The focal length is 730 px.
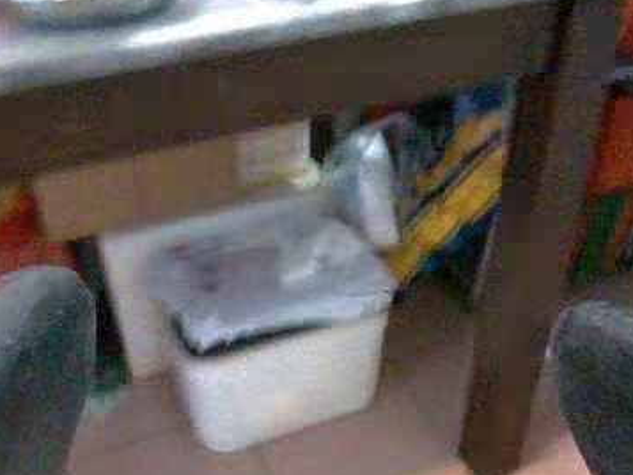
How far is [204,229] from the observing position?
3.605 ft

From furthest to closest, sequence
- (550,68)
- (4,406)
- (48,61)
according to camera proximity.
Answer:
(550,68) → (48,61) → (4,406)

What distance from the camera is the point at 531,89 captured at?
728 millimetres

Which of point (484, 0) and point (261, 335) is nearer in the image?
point (484, 0)

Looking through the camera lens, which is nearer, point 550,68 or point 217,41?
point 217,41

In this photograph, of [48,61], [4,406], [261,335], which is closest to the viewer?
[4,406]

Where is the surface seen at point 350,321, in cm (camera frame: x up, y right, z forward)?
(-12.0, 4.7, 102.6)

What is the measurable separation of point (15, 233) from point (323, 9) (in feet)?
2.306

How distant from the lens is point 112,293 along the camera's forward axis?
1.101 meters

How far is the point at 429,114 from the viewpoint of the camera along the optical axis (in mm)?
1163

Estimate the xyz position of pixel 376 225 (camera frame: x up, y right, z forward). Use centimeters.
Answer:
(1.8, 9.2, 111.5)

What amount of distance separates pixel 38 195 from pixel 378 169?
50.8 centimetres

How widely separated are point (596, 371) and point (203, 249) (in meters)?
1.015

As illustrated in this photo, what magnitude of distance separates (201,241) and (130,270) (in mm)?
116

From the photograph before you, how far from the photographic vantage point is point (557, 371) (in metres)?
0.104

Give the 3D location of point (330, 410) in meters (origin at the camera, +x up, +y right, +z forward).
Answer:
(-0.272, 0.022, 1.127)

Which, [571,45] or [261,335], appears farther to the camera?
[261,335]

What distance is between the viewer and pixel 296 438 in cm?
110.1

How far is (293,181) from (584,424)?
1.099 m

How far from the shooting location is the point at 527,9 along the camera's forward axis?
63.7 centimetres

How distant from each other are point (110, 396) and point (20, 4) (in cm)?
82.0

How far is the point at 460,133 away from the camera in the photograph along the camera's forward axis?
1062 millimetres

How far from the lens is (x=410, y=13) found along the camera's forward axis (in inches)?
21.94
